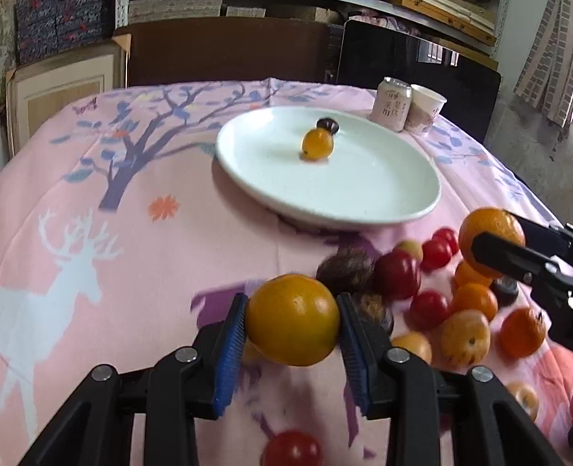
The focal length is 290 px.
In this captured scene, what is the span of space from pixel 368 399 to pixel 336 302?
0.173 ft

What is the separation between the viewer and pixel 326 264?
19.7 cm

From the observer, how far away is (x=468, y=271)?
0.209 metres

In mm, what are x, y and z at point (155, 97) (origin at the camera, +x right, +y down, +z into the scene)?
(-247, -253, 453)

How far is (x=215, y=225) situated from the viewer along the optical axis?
24.3 centimetres

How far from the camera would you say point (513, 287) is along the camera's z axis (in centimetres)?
20.2

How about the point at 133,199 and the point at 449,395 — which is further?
the point at 133,199

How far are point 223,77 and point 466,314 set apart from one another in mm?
1164

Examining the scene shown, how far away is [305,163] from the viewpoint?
0.328 meters

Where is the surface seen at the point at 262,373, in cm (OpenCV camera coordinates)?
(-1.5, 8.5, 15.9)

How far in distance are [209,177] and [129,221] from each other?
97 millimetres

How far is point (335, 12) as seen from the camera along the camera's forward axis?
1019 millimetres

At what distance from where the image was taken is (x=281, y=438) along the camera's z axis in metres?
0.113

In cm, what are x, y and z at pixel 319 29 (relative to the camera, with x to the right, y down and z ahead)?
(13.5, -84.4, 96.3)

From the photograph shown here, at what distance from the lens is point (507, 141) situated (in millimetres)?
1238

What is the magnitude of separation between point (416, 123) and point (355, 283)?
16.41 inches

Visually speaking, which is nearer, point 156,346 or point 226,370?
point 226,370

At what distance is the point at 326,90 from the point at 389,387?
630 mm

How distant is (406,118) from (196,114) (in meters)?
0.376

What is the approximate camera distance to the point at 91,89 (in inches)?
33.02

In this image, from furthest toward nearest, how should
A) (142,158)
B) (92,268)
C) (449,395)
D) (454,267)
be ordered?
(142,158) > (454,267) > (92,268) > (449,395)

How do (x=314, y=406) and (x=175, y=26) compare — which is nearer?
(x=314, y=406)

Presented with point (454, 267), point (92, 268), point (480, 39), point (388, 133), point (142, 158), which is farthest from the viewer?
point (480, 39)
